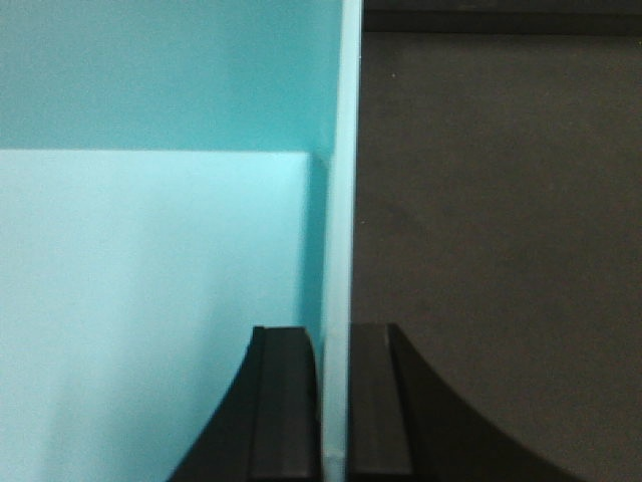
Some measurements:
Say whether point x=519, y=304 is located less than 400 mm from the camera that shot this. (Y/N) N
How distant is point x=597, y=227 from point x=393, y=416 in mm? Looks like 594 mm.
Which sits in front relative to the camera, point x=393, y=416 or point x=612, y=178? Point x=393, y=416 is closer to the camera.
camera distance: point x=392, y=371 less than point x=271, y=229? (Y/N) Y
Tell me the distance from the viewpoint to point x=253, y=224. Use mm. Looks like 223 mm.
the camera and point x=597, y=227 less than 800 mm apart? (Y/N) Y
